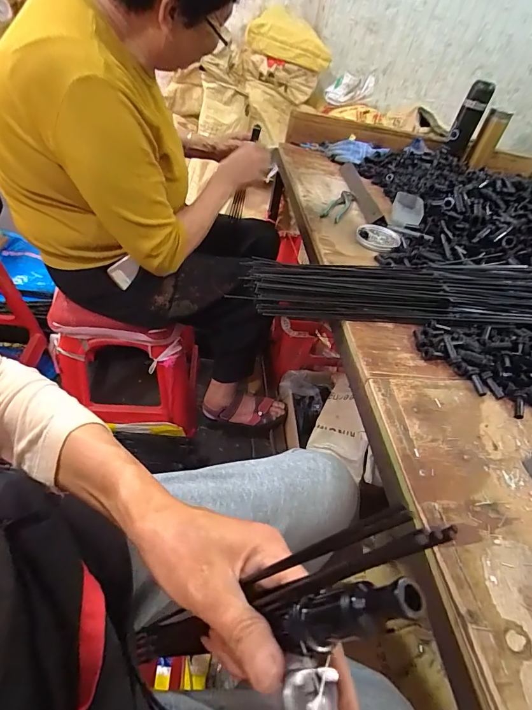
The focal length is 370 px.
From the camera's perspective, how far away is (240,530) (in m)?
0.22

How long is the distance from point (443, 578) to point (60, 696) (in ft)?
1.08

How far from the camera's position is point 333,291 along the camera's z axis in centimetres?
57.0

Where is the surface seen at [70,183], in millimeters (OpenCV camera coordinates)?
(-323, -283, 609)

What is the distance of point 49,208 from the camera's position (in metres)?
0.66

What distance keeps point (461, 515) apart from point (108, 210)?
65.1 cm

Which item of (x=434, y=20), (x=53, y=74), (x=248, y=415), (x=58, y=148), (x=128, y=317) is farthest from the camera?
(x=434, y=20)

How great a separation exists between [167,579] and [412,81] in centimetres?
281.6

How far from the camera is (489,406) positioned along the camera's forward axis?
0.48 meters

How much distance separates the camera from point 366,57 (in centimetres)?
204.7

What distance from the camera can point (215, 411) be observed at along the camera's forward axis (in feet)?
3.40

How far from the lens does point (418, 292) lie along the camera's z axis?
58.9 cm

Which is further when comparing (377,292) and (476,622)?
(377,292)

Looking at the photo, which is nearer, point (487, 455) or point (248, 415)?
point (487, 455)

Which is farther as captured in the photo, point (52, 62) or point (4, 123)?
point (4, 123)

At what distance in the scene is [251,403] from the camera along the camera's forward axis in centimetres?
104.4

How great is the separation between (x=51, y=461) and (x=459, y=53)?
2686 millimetres

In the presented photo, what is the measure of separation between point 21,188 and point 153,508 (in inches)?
25.94

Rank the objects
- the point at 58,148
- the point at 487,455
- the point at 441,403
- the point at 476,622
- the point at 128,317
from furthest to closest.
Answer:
the point at 128,317, the point at 58,148, the point at 441,403, the point at 487,455, the point at 476,622

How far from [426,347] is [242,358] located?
91.7 centimetres

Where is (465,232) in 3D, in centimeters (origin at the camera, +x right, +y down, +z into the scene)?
(41.6, -25.4, 76.9)

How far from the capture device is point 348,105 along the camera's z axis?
1905 mm

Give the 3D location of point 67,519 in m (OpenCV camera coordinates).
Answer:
(-0.204, 0.169, 0.378)
